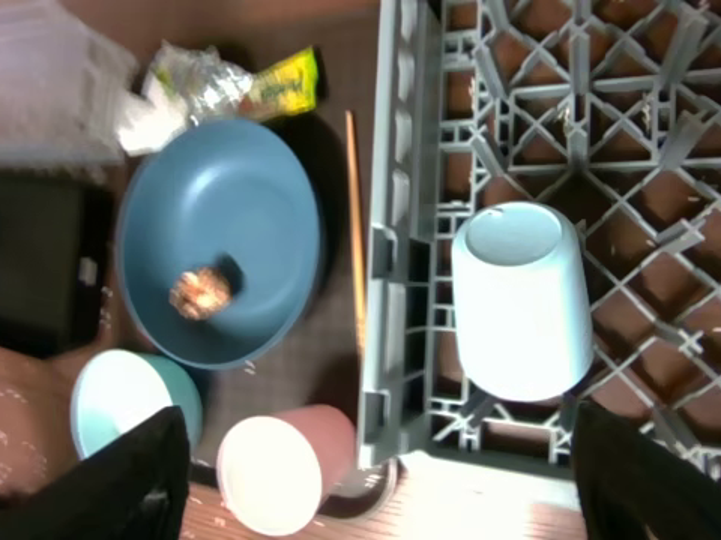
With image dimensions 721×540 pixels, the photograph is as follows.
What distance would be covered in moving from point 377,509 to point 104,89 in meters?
0.45

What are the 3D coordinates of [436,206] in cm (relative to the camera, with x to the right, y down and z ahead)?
(5.6, -4.6, 35.2)

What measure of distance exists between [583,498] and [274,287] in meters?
0.35

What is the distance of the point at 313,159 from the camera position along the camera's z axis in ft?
1.36

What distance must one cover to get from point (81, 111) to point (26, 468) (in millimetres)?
398

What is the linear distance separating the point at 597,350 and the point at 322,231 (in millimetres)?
204

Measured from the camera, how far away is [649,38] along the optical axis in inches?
12.09

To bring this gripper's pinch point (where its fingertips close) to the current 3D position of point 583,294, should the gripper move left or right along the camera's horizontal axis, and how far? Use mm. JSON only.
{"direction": "right", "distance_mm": 103}

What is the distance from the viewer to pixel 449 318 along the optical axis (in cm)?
34.9

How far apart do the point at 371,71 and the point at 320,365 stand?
0.24 m

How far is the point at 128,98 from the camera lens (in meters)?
0.49

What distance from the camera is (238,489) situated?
1.083 feet

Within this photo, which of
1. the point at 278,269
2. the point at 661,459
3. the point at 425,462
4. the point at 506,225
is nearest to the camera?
the point at 661,459

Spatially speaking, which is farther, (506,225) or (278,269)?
(278,269)

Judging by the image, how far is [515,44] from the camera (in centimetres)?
34.2

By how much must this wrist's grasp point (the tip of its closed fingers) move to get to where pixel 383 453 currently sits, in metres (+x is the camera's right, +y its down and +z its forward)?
(0.010, 0.076, 0.196)

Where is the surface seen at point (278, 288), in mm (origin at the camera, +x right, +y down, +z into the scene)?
(-69, 16, 421)

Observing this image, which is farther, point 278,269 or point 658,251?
point 278,269

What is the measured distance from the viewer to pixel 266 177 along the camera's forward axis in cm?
42.6

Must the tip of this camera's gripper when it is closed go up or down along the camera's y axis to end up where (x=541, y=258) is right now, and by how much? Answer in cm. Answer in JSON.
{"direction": "up", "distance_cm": 3.9}

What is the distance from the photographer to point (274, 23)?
44.0 centimetres

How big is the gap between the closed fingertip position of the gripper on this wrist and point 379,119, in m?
0.23

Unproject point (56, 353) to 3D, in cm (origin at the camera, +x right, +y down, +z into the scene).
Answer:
(-29.6, 8.1, 48.8)

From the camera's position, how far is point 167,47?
477 mm

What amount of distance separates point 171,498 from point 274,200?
0.35 metres

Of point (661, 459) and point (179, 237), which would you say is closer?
point (661, 459)

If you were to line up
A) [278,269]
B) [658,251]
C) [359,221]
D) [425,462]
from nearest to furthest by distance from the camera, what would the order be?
[658,251] < [425,462] < [359,221] < [278,269]
